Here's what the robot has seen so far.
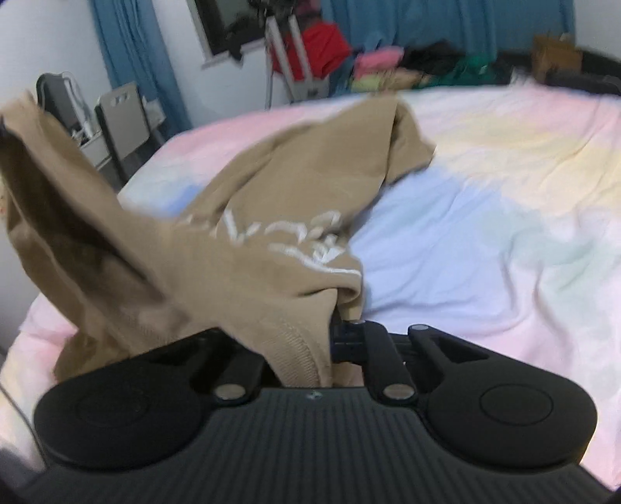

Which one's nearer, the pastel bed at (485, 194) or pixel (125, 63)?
The pastel bed at (485, 194).
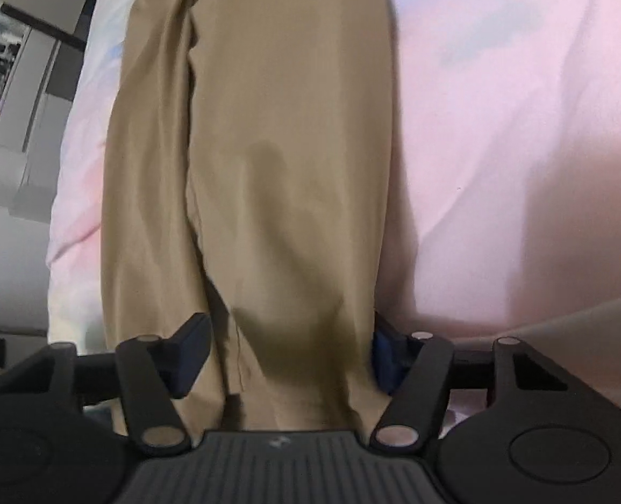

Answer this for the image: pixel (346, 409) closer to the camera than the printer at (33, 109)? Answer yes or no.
Yes.
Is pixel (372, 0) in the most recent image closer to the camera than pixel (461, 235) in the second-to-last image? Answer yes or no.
Yes.
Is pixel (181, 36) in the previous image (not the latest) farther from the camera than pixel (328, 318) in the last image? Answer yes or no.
Yes.
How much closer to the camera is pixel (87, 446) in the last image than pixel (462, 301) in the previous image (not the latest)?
0.131 m.
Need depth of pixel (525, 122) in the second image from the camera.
0.123 m.
